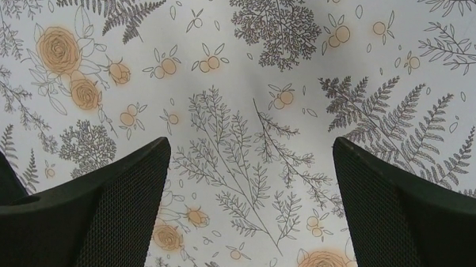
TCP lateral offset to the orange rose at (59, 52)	left 162 mm
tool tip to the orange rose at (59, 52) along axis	117 mm
